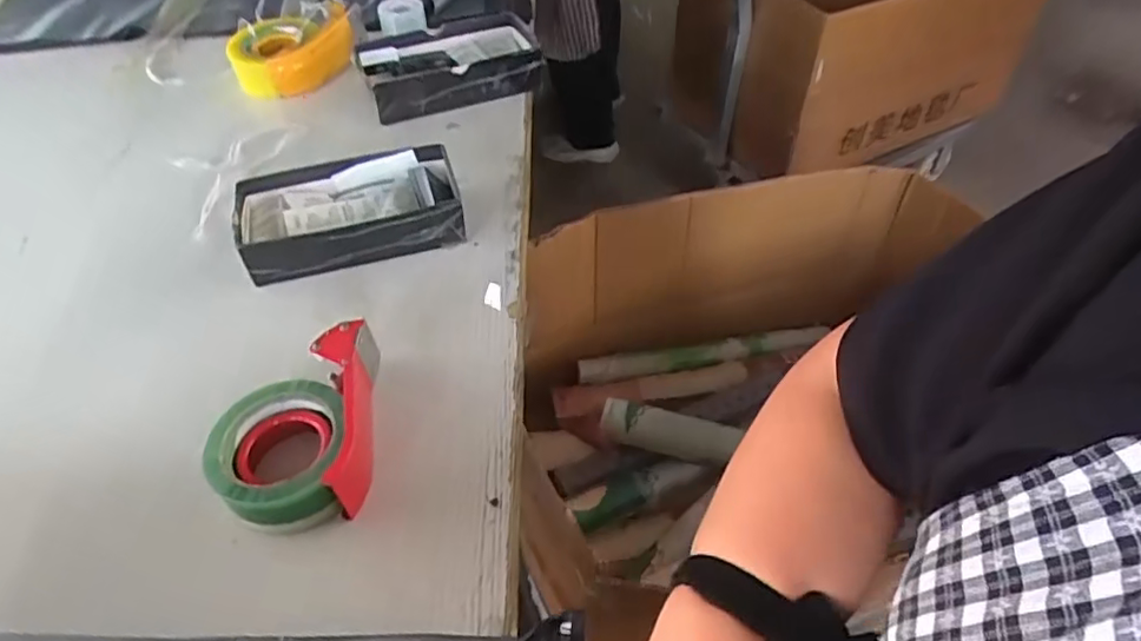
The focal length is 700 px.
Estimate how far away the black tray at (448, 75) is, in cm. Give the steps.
Edges: (368, 84), (535, 45)
Actual size ≈ 22.9 cm
Size in the image = sqrt((535 - 368)^2 + (84 - 45)^2) = 171 px
Distance from the camera = focal length * actual size / size in the image = 700 * 22.9 / 171 = 93.7 cm
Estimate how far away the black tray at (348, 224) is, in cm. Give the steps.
Edges: (234, 237), (458, 189)
Actual size ≈ 23.4 cm
Size in the image = sqrt((458 - 234)^2 + (237 - 189)^2) = 229 px
Distance from the camera = focal length * actual size / size in the image = 700 * 23.4 / 229 = 71.5 cm
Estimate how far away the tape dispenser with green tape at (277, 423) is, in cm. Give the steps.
Edges: (346, 320), (347, 520)
Actual size ≈ 15.4 cm
Size in the image = sqrt((347 - 346)^2 + (520 - 320)^2) = 200 px
Distance from the camera = focal length * actual size / size in the image = 700 * 15.4 / 200 = 53.9 cm
